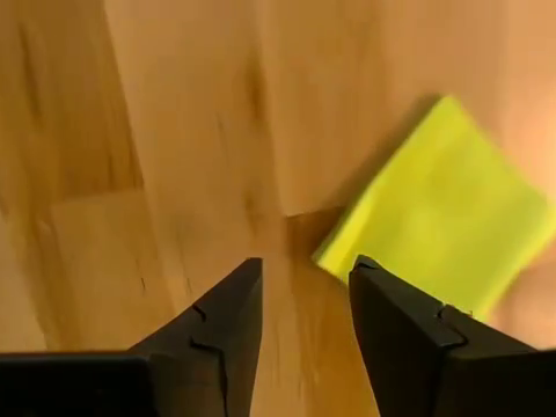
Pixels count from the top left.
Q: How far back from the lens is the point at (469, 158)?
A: Somewhere near 0.138 metres.
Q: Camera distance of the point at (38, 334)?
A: I'd say 0.124 metres.
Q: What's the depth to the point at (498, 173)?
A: Close to 0.141 metres.
